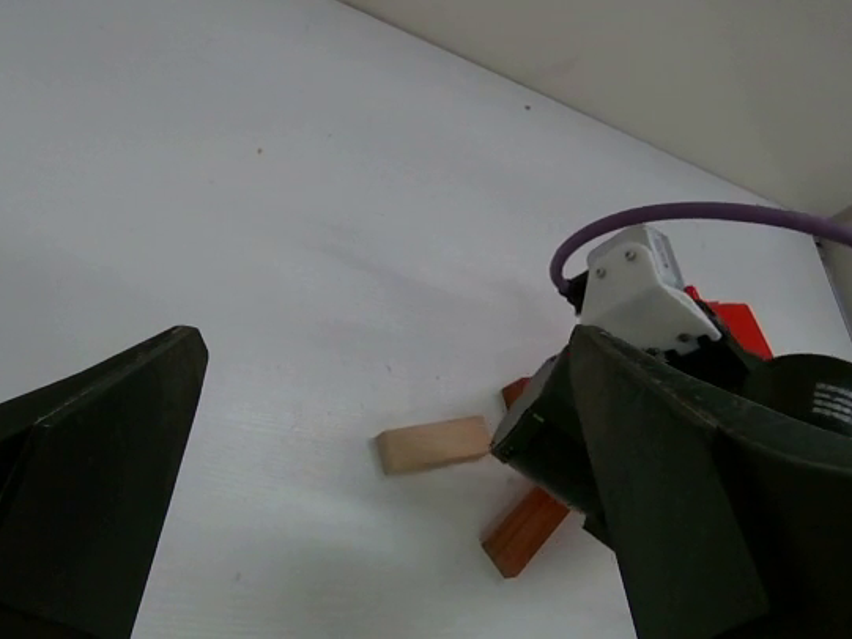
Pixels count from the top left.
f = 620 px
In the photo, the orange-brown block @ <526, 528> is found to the right of the gripper.
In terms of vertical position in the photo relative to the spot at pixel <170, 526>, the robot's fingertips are further up.
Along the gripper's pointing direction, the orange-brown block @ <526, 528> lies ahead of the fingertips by 5 centimeters.
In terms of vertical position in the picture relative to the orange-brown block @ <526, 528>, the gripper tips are further up.
